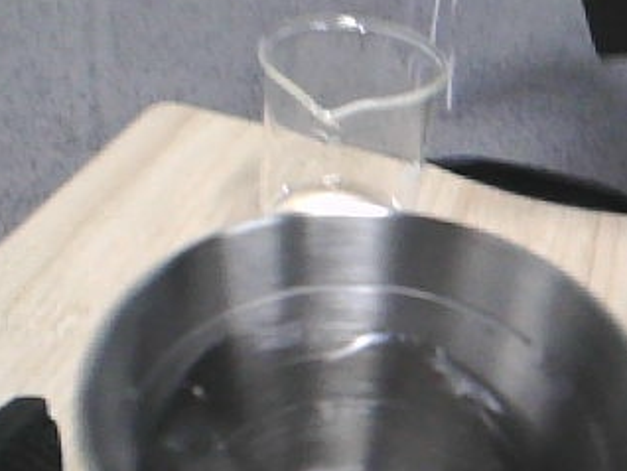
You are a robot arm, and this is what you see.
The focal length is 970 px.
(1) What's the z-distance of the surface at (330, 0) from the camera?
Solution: The surface at (330, 0) sits about 480 mm away.
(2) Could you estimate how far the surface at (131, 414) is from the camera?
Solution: 152 mm from the camera.
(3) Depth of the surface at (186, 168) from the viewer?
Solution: The surface at (186, 168) sits about 313 mm away.
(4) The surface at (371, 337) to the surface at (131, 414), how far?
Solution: 46 mm
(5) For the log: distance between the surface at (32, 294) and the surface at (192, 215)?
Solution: Best guess: 53 mm.
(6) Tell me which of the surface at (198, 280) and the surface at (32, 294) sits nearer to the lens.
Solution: Closer: the surface at (198, 280)
